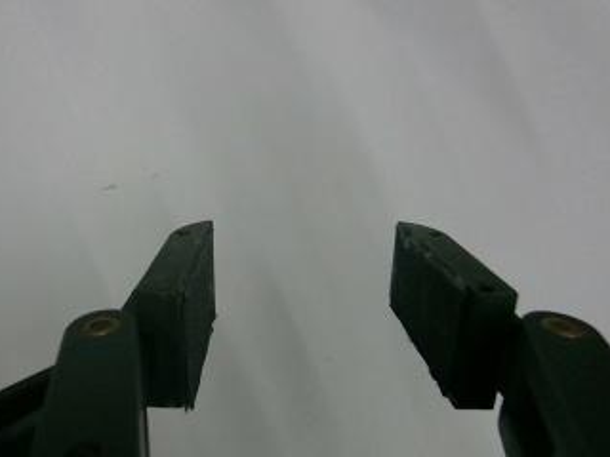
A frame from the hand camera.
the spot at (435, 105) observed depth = 0.223 metres
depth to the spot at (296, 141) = 0.196 metres
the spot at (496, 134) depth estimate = 0.234 metres
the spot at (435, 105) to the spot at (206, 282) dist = 0.179 metres
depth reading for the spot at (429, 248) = 0.090 metres
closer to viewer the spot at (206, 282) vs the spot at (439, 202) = The spot at (206, 282)
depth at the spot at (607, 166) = 0.257 metres
